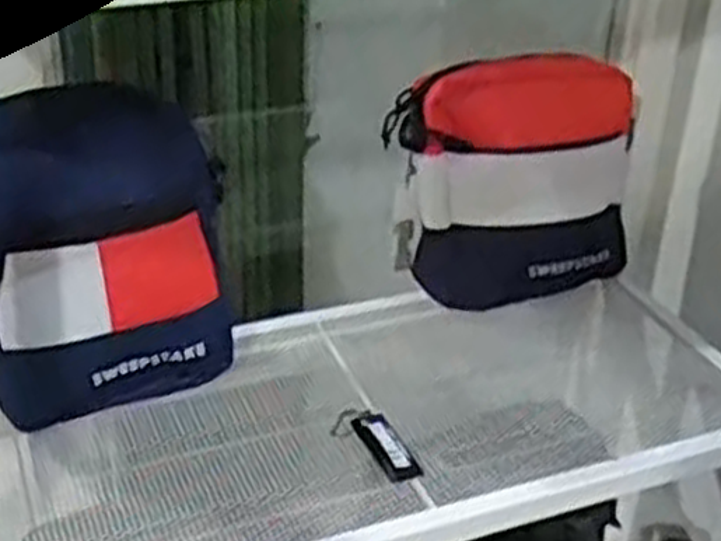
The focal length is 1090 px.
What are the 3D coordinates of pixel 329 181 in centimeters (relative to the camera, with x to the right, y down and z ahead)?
(-3.7, -10.5, 129.0)

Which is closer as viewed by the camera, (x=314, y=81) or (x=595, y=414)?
(x=595, y=414)

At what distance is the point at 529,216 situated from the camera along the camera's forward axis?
0.794m

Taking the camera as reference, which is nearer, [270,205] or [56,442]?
[56,442]

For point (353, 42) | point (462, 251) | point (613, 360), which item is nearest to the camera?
point (462, 251)

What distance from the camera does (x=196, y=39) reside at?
113.4 centimetres

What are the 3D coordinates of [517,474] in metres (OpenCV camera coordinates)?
(0.131, 0.171, 0.917)

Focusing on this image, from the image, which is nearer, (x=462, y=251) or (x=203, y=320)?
(x=203, y=320)

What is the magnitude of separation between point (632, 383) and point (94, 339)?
1.685 feet

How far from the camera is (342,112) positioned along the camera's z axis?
1240mm

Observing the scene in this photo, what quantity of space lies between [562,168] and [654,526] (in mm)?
431

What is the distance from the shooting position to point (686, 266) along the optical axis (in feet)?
3.007

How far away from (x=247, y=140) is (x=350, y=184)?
14.1cm

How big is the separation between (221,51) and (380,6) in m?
0.173

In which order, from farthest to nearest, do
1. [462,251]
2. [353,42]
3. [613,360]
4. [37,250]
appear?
[353,42] → [613,360] → [462,251] → [37,250]

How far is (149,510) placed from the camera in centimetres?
90.4

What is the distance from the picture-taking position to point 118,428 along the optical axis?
910 millimetres

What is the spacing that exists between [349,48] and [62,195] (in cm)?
57.6

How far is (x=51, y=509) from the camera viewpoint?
890 millimetres

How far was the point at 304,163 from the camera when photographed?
1.294m

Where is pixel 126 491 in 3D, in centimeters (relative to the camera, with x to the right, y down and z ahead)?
(-19.8, 18.7, 91.5)

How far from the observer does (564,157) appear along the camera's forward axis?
791mm

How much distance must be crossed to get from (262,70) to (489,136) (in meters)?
0.452
